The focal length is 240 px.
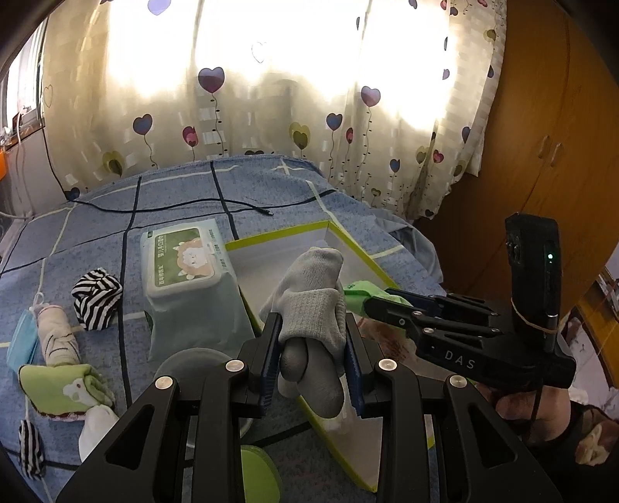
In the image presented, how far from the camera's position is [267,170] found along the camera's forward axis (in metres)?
0.45

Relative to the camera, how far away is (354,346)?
0.09 meters

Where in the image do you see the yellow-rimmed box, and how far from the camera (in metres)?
(278, 238), 0.295 metres

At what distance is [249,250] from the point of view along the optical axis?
0.911 feet

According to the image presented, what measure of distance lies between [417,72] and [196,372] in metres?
0.85

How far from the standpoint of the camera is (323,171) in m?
0.62

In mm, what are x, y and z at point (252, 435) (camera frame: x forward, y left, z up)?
(149, 44, -140)

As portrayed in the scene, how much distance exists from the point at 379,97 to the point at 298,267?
669 millimetres

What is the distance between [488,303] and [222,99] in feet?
1.93

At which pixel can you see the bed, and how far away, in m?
[174,193], 0.380 m

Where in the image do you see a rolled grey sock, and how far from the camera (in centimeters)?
[309,297], 10.2 centimeters

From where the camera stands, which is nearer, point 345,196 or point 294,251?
point 294,251

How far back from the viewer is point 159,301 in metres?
0.15

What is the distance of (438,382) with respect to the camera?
0.225ft

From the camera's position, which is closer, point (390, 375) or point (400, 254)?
point (390, 375)

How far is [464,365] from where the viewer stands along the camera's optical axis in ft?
0.34

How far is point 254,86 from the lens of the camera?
39.7 cm

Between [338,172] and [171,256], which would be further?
[338,172]

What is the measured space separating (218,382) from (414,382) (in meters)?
0.07

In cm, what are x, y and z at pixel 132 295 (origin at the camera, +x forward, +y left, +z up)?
(21.5, 19.9, -4.0)
